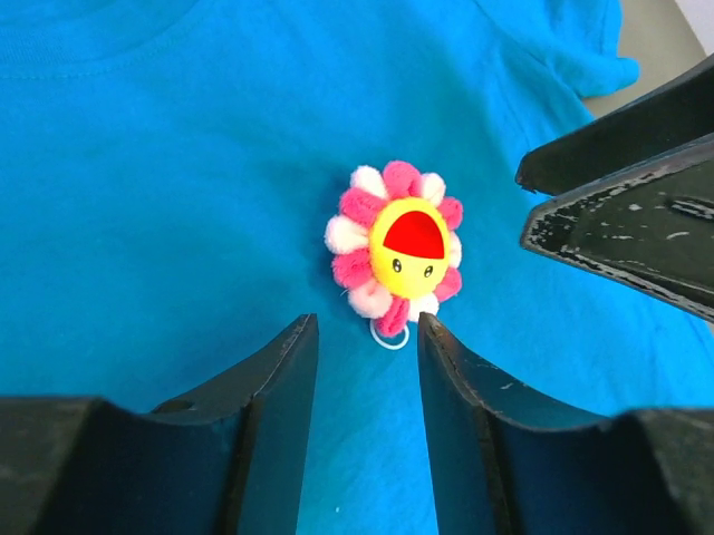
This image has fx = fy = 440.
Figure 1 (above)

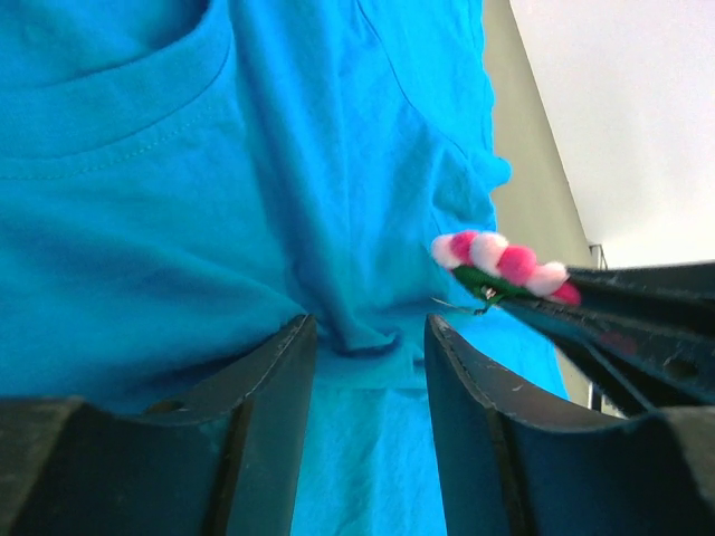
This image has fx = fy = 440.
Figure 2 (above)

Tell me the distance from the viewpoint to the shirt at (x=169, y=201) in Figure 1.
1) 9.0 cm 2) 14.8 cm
2)
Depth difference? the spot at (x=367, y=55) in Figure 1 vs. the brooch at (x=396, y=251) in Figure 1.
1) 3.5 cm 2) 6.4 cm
1)
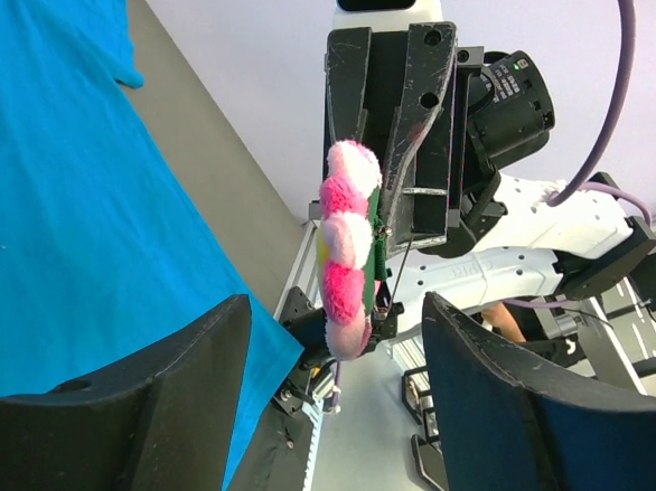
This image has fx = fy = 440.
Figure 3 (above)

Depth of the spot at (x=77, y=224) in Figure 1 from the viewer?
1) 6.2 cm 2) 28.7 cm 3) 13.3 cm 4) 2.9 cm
3)
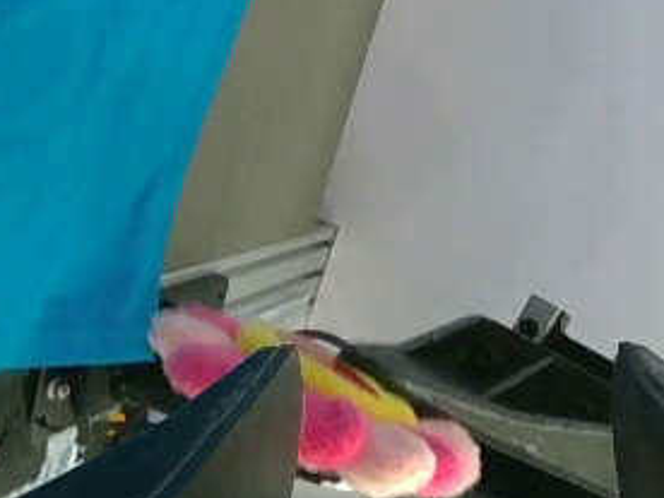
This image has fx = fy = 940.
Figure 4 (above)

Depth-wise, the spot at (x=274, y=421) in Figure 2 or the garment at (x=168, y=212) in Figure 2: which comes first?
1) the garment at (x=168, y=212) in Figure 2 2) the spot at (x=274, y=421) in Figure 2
2)
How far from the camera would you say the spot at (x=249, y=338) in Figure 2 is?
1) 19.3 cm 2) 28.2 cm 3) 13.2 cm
3)
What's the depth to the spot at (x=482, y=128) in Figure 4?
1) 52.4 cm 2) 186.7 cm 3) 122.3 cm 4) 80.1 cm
4)
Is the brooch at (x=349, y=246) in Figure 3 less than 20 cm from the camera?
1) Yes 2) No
1)
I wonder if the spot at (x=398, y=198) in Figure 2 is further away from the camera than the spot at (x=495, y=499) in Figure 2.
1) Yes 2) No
1)
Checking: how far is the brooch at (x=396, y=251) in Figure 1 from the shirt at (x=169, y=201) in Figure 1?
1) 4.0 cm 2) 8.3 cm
2)
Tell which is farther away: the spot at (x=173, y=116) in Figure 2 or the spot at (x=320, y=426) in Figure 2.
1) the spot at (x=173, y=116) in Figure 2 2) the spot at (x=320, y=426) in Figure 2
2)
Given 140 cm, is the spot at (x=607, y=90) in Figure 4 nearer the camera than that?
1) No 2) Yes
2)
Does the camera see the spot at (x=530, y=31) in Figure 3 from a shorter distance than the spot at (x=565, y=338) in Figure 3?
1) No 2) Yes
2)
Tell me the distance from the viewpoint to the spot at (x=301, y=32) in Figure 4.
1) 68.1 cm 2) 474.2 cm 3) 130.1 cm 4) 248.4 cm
1)
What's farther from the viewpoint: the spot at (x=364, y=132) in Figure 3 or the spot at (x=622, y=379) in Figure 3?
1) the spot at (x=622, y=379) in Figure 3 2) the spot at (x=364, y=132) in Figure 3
1)
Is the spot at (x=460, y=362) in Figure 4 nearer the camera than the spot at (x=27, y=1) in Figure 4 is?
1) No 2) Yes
2)
